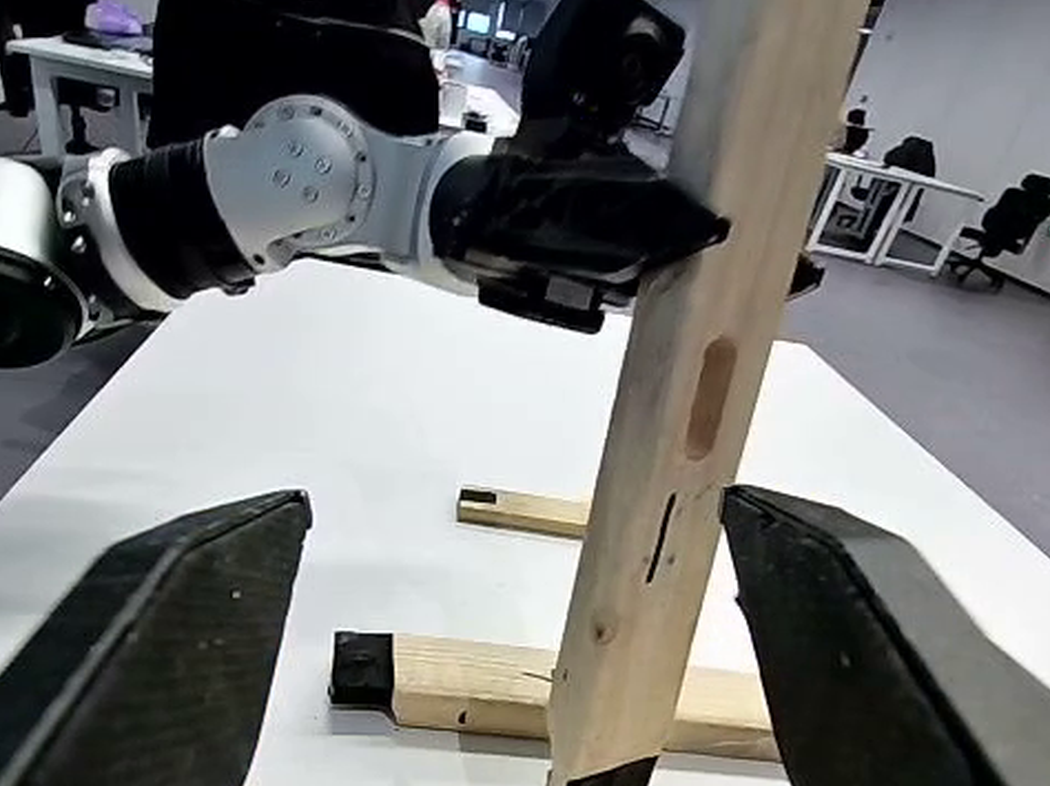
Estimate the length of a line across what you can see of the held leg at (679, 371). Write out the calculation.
True size ≈ 3.6 cm
Opposite edges: (626, 357), (758, 393)
Apparent size = √((758 - 626)² + (393 - 357)²) = 137 px
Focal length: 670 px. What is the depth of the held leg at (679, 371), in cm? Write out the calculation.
Distance from the camera = focal length · true size / apparent size = 670 · 3.6 / 137 = 17.6 cm
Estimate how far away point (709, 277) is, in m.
0.166
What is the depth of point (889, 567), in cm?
6.7
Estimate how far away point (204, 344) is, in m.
0.554
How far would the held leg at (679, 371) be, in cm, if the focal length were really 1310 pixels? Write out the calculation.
Distance from the camera = focal length · true size / apparent size = 1310 · 3.6 / 137 = 34.4 cm
